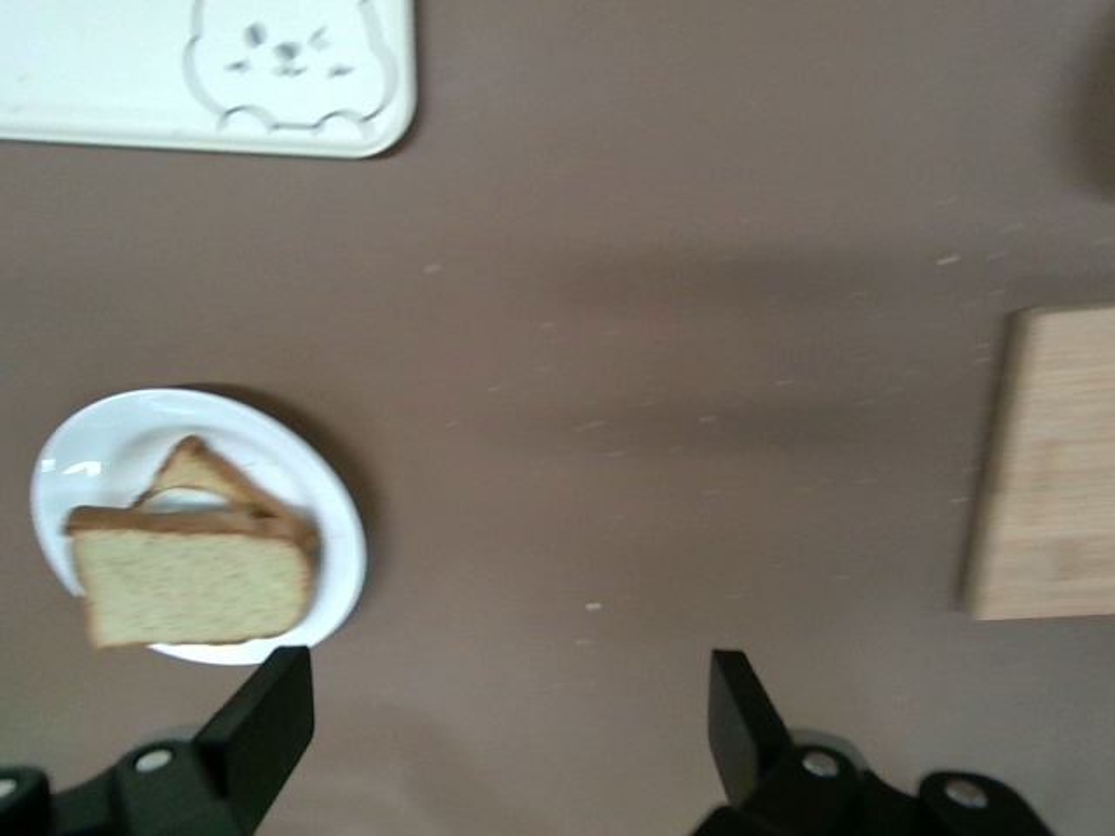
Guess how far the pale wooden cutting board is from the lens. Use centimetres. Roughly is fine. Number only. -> 48
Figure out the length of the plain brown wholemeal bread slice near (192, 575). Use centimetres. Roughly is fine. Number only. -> 14
